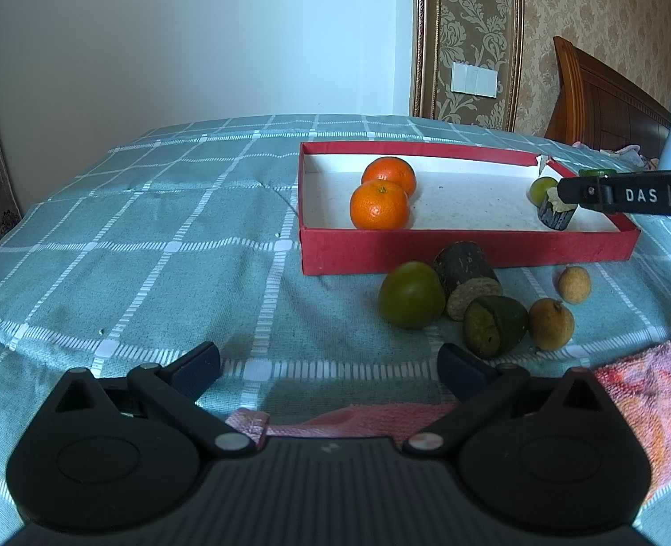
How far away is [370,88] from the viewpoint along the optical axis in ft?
2.67

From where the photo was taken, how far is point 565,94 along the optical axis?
0.83 meters

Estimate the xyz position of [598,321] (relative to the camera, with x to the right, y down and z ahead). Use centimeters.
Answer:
(17.9, 3.4, 17.1)

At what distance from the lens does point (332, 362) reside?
0.503 ft

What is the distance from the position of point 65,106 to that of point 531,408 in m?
1.05

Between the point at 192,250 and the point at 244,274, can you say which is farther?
the point at 192,250

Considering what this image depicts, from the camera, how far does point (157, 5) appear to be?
1.720 ft

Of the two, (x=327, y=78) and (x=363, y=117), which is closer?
(x=363, y=117)

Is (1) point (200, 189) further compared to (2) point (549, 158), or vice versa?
(2) point (549, 158)

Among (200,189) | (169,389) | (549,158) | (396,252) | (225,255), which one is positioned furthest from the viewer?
(549,158)

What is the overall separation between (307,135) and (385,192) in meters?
0.32

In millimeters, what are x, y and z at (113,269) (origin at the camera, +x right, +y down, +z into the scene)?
(-164, -2, 205)

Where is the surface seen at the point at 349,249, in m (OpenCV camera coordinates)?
(0.008, -0.014, 0.191)

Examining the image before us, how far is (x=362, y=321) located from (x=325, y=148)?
0.727 ft

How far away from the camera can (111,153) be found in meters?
0.46

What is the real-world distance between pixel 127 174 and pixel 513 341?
455 millimetres

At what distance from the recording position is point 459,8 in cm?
63.6

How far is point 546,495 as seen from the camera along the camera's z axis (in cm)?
3.8

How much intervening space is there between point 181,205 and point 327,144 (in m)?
0.16

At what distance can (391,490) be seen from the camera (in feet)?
0.16

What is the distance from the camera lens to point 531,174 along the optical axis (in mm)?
360

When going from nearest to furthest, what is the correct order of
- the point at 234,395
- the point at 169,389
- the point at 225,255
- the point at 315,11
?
the point at 169,389 → the point at 234,395 → the point at 225,255 → the point at 315,11

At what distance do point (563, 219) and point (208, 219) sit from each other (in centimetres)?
31.9
